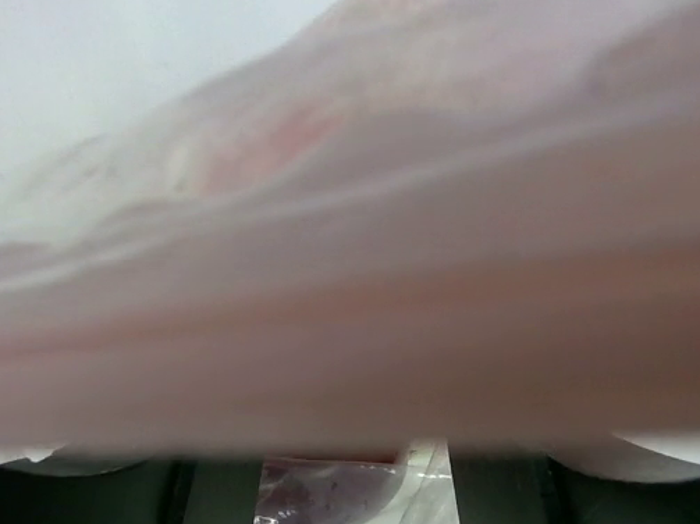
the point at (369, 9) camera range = 30.8cm.
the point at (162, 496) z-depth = 6.7cm.
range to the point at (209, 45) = 29.0cm.
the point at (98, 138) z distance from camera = 27.5cm.
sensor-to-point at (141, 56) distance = 28.2cm.
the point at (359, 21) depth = 30.6cm.
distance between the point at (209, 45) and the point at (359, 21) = 8.3cm.
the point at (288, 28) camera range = 29.9cm.
